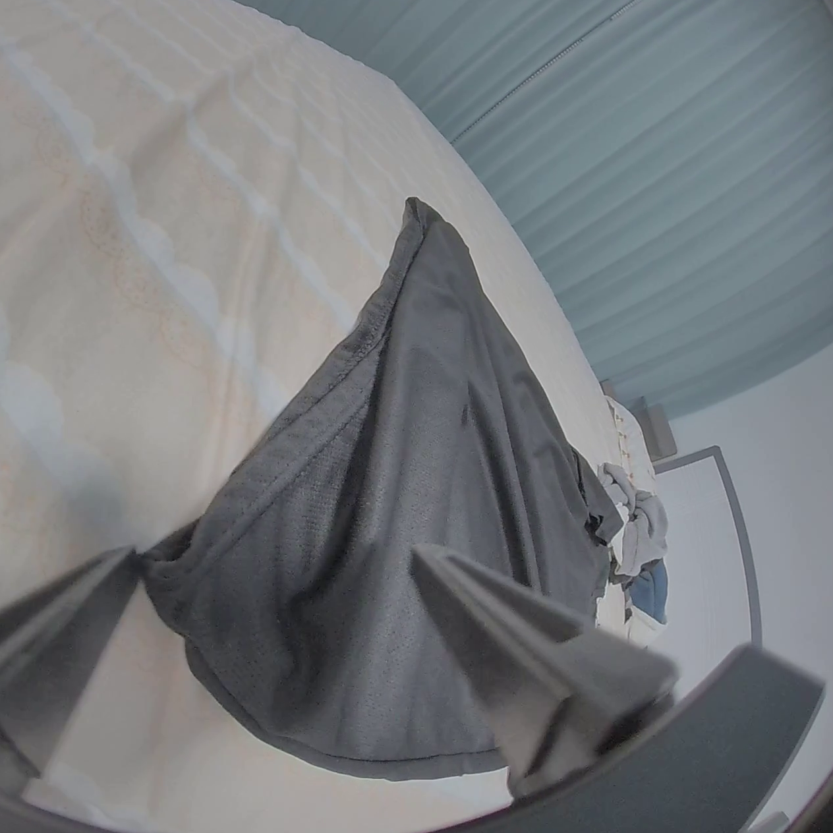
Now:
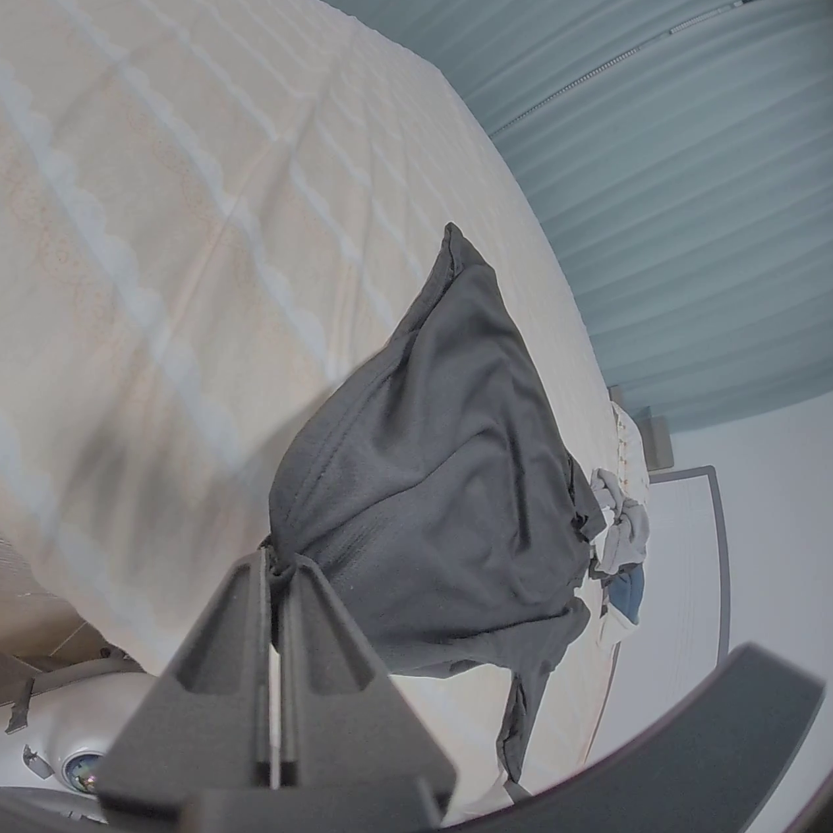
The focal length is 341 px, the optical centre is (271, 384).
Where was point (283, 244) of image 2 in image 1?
[163, 195]
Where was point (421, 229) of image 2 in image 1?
[364, 200]
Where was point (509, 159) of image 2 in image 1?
[471, 165]
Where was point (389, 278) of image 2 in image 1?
[319, 240]
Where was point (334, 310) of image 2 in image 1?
[234, 269]
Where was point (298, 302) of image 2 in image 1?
[179, 257]
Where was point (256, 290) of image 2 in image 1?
[115, 241]
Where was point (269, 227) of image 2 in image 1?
[146, 178]
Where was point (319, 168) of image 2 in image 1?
[226, 129]
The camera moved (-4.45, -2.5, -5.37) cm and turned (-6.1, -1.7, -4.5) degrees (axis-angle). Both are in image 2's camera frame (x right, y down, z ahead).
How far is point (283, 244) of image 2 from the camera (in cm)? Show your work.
In image 1: (163, 195)
Lens distortion: too large to triangulate
Estimated depth ~ 18.5 cm
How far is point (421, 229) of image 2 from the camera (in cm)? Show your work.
In image 1: (364, 200)
Lens distortion: too large to triangulate
Estimated depth ~ 28.4 cm
